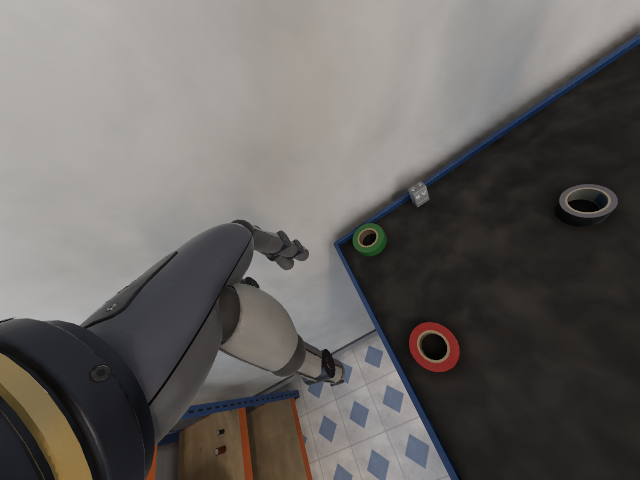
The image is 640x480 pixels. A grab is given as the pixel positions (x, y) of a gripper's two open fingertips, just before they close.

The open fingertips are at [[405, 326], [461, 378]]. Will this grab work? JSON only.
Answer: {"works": true}

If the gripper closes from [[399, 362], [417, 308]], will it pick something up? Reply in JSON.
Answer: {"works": false, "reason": "slips"}

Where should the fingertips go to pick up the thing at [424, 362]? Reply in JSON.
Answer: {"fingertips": [[425, 376], [443, 318]]}

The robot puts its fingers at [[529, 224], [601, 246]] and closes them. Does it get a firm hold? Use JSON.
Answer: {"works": false, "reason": "misses"}

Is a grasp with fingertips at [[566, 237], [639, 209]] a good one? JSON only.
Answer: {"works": false, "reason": "slips"}

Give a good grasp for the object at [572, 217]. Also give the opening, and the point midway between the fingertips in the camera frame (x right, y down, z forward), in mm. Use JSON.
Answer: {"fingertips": [[547, 199], [621, 218]], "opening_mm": 72, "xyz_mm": [349, -42, 303]}

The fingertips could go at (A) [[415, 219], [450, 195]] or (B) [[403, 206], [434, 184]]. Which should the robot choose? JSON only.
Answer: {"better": "B", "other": "misses"}

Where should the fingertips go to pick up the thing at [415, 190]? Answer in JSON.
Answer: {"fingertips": [[408, 203], [431, 190]]}

